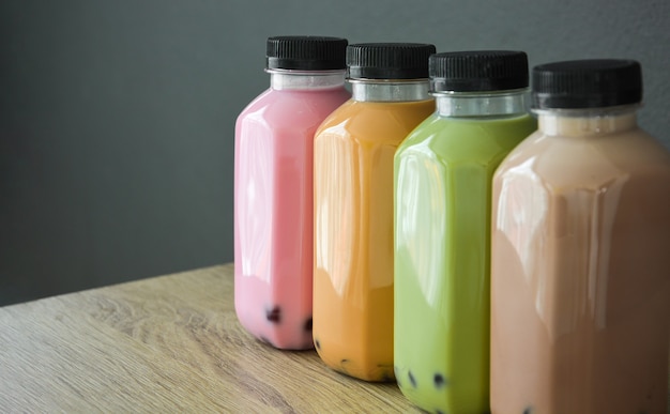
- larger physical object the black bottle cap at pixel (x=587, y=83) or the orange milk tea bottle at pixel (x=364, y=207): the orange milk tea bottle
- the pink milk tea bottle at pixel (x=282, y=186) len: 153mm
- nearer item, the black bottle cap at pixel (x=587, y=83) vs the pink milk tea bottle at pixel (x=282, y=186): the black bottle cap
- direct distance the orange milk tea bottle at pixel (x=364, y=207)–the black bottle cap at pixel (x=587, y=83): 139mm
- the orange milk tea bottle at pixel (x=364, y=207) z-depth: 644mm
